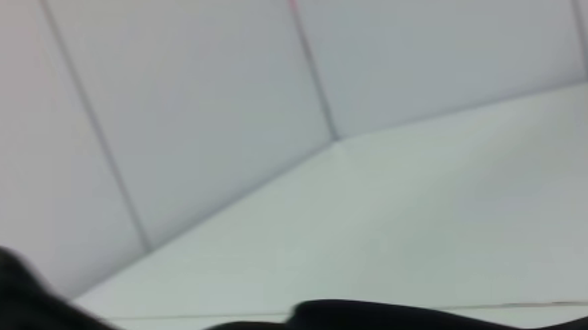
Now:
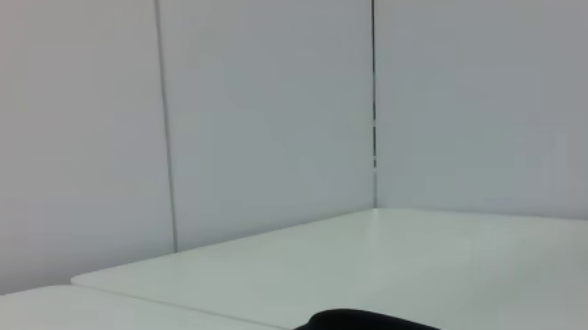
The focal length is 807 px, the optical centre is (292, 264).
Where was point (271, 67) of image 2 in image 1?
[185, 37]
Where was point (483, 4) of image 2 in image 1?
out of view
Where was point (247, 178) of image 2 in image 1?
[198, 155]
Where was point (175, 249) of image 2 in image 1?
[148, 248]
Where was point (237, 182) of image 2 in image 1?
[188, 162]
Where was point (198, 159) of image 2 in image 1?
[142, 154]
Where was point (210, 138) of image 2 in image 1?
[147, 129]
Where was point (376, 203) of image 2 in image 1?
[335, 135]
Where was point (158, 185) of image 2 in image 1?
[111, 192]
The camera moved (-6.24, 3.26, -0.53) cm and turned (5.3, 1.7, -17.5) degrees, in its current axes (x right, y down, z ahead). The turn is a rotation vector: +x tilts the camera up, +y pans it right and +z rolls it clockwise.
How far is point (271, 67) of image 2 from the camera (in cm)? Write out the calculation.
In image 1: (185, 37)
Lens distortion: small
With the camera's turn undone = (185, 37) rotated by (-5.3, -1.7, 17.5) degrees = (224, 89)
Shift in x = 224 − 271 = -47 px
Pixels from centre = 224 − 292 = -68 px
Depth = (focal length × move right − pixels from centre × move ahead) / shift = (807 × (-6.24) − (-68) × (-0.53)) / (-47) = (-5035.68 − 36.04) / (-47) = -5071.72 / (-47) = 107.9 cm
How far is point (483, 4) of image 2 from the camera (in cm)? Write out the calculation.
In image 1: out of view, so can't triangulate
Depth by eye ≈ 108.4 cm
